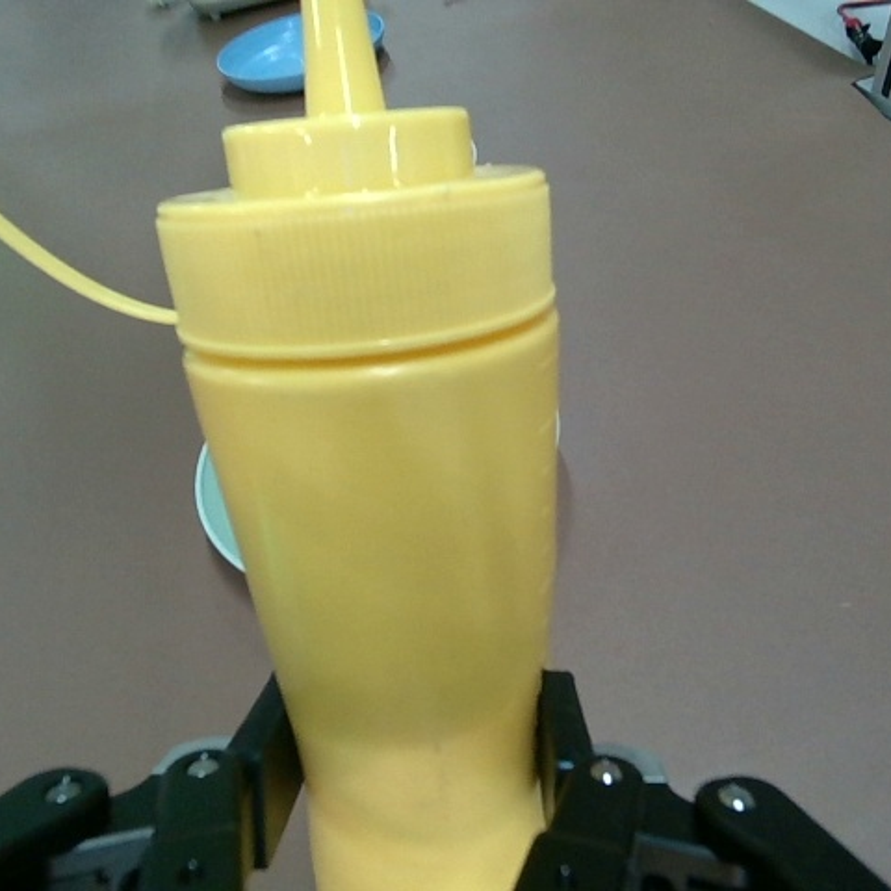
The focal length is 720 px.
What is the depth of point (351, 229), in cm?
7.4
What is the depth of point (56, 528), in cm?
41.5
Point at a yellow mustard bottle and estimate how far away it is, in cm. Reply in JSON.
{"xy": [362, 288], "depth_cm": 7.6}
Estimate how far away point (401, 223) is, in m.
0.075
